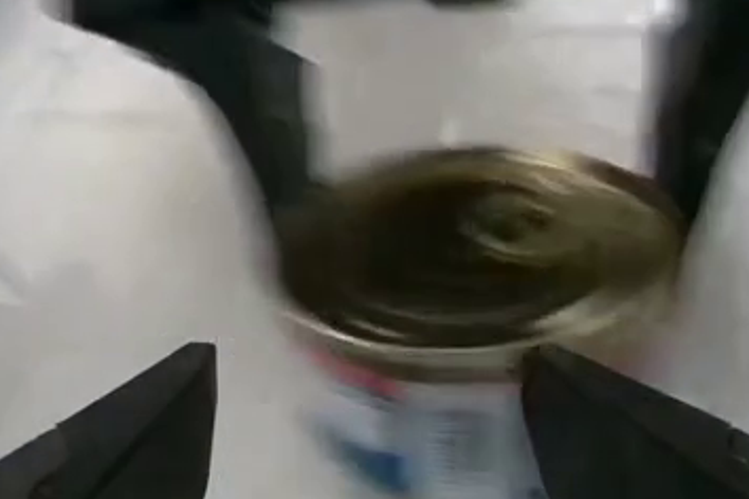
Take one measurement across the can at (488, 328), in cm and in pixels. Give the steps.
Physical size ≈ 6.9 cm
Endpoints: (295, 328), (648, 328)
Apparent size = 648 − 295 = 353 px
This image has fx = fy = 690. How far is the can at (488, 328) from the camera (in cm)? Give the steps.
Distance = focal length × physical size ÷ apparent size = 690 × 6.9 ÷ 353 = 13.5 cm
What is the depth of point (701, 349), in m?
0.179
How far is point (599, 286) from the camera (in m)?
0.135
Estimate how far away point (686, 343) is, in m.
0.180
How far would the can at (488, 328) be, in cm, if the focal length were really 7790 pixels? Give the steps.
Distance = focal length × physical size ÷ apparent size = 7790 × 6.9 ÷ 353 = 152.3 cm
